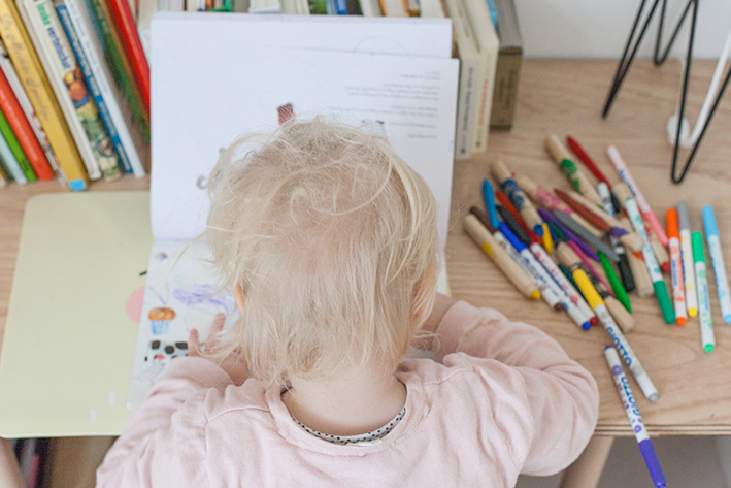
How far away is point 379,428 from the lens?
630 mm

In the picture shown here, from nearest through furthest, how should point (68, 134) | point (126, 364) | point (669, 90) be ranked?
point (126, 364) < point (68, 134) < point (669, 90)

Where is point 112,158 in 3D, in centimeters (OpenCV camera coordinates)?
(-36, -12, 95)

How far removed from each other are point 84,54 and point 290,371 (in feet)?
1.70

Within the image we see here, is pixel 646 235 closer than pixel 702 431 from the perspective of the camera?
No

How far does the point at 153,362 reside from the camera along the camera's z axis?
2.55 feet

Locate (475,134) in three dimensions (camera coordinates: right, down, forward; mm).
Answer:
(160, -159, 992)

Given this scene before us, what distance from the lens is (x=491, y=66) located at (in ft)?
3.03

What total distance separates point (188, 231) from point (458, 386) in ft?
1.42

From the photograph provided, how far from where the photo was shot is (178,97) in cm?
85

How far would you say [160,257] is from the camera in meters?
0.88

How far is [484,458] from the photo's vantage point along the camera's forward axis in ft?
2.08

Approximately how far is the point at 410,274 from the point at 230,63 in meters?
0.42

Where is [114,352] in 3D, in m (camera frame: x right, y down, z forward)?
(-0.29, 0.13, 0.79)

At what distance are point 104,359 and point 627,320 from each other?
2.03 ft

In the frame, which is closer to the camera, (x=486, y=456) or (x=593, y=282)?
(x=486, y=456)

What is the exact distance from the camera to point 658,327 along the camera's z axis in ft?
2.73

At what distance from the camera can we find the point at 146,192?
3.16ft

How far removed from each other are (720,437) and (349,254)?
122cm

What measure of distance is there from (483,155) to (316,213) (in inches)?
21.8

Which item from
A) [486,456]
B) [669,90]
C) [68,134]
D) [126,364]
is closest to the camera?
[486,456]

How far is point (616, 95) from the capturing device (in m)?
1.08
